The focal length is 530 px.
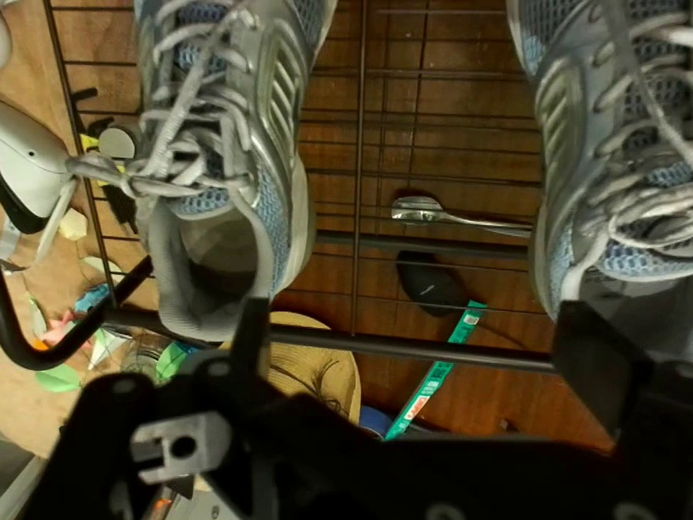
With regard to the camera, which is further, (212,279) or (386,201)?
(386,201)

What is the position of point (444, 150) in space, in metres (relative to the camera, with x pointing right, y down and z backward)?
(0.113, -0.128, -0.630)

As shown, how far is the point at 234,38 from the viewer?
219 millimetres

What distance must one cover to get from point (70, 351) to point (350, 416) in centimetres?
47.5

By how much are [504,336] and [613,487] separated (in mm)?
692

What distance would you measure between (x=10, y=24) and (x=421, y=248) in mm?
573

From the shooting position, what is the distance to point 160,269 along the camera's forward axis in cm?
27.9

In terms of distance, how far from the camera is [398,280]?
28.58 inches

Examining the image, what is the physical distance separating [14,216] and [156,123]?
1.762ft

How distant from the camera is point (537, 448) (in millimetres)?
96

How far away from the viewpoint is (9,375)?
930 mm

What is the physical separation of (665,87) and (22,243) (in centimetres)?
84.1

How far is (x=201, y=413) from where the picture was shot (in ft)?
0.359

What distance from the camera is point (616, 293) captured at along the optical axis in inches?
9.34

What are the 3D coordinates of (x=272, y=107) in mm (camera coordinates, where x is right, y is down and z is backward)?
(-33, -68, -236)

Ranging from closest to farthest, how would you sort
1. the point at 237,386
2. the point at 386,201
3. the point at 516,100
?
1. the point at 237,386
2. the point at 516,100
3. the point at 386,201

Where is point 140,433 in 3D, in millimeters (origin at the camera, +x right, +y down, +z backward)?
(-39, 33, -97)

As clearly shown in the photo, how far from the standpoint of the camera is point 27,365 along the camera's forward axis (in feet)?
1.068

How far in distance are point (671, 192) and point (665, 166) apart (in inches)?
0.45

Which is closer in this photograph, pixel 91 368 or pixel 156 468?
pixel 156 468

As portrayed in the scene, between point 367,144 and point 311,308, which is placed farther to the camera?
point 311,308

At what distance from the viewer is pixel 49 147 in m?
0.653

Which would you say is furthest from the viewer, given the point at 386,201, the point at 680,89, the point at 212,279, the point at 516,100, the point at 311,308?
the point at 311,308
